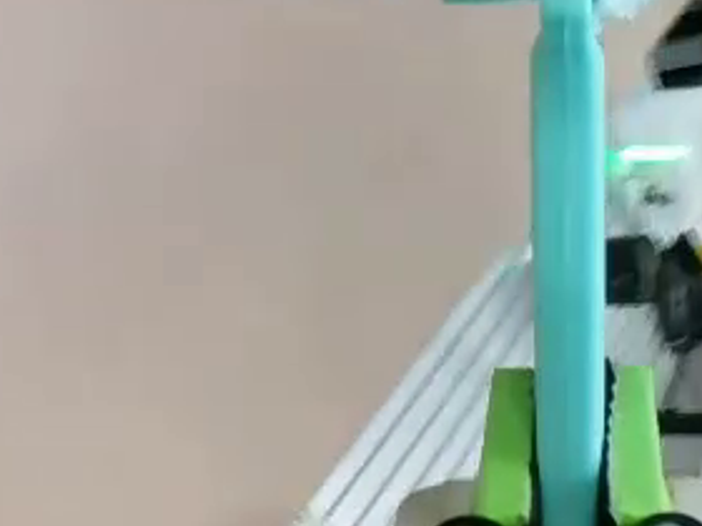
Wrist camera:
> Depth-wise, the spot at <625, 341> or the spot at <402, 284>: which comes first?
spot at <402, 284>
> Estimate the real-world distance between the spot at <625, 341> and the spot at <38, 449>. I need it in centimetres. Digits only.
87.3
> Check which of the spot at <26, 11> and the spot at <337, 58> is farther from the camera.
spot at <337, 58>
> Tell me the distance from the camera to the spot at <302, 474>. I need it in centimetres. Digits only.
47.8
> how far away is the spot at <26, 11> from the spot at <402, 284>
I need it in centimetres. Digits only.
28.0
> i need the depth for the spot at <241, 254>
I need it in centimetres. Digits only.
45.8
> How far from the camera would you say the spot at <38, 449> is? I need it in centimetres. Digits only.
36.4
